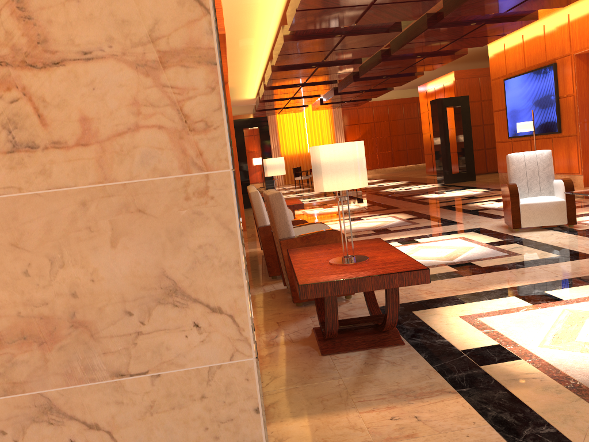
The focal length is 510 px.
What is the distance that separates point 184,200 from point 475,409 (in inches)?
65.3

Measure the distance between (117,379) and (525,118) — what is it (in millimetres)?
12062

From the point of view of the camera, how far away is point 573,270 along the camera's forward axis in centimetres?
436

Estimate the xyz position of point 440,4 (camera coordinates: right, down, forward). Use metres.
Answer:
(3.15, -4.22, 11.00)

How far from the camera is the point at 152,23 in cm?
151

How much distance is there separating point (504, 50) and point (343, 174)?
36.6ft

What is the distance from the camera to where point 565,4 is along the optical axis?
861 centimetres

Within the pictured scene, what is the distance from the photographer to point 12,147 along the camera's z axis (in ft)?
4.86

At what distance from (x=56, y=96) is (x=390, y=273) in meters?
1.90

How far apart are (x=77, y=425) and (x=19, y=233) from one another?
611 mm

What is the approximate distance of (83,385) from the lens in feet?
5.09

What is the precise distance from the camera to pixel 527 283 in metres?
4.13

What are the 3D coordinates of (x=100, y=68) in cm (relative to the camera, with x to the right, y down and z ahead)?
(-57, -39, 150)

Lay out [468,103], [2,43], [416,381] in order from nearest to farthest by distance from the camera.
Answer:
1. [2,43]
2. [416,381]
3. [468,103]

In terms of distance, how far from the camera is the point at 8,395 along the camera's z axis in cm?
153

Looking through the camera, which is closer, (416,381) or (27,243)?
(27,243)

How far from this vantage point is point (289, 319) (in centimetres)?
390

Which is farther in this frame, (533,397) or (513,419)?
(533,397)

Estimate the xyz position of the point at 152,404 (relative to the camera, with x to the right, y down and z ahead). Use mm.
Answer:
(-439, 633, 1579)

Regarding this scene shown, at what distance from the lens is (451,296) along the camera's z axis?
401 cm

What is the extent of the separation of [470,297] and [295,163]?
2224cm

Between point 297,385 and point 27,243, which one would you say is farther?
point 297,385

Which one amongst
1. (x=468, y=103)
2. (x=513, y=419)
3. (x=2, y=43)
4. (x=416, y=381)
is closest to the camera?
(x=2, y=43)
